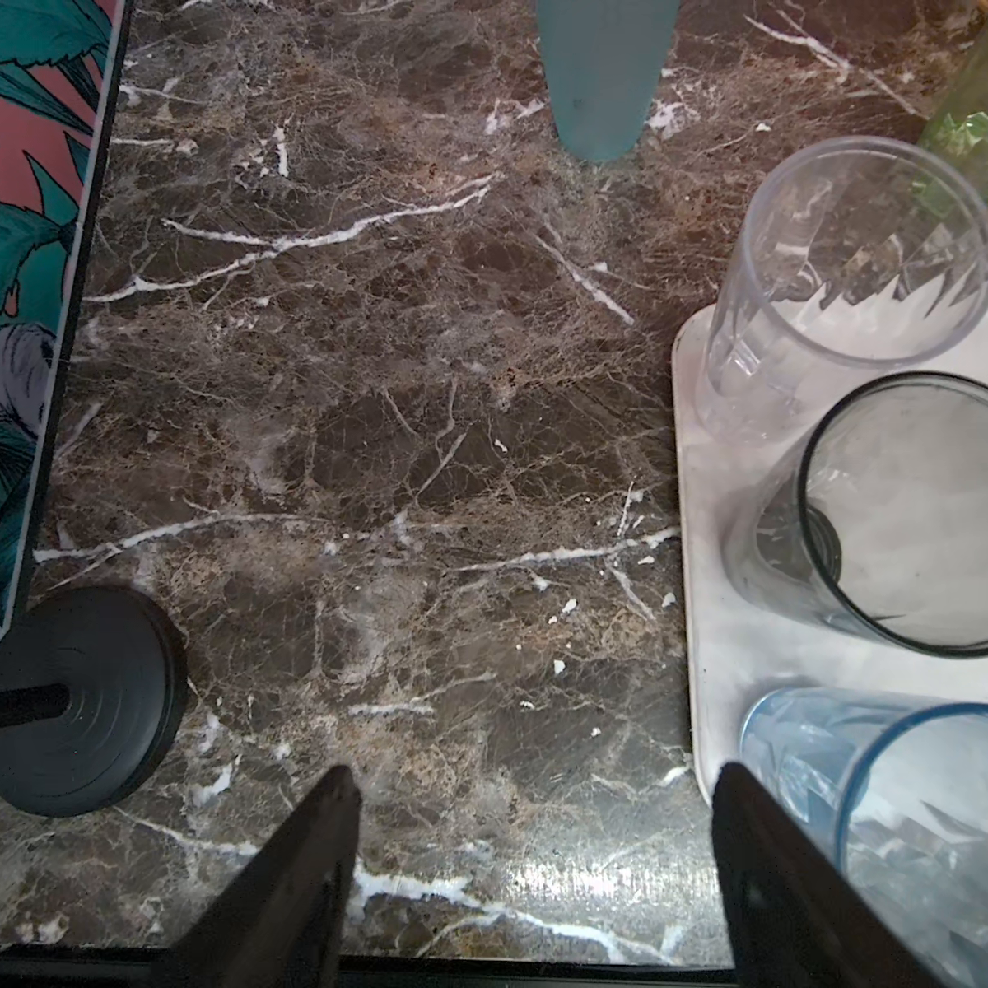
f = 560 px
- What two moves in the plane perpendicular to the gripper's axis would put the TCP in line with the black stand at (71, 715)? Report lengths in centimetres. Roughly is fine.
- 24 cm left / 15 cm down
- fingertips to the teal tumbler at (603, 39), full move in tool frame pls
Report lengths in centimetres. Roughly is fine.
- 4 cm right / 15 cm up / 29 cm forward
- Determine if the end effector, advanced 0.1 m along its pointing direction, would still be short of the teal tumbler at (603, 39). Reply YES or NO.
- YES
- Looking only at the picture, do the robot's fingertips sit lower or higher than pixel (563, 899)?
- higher
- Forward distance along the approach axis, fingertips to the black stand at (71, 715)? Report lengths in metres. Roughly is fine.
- 0.15 m
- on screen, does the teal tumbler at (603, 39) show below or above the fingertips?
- above
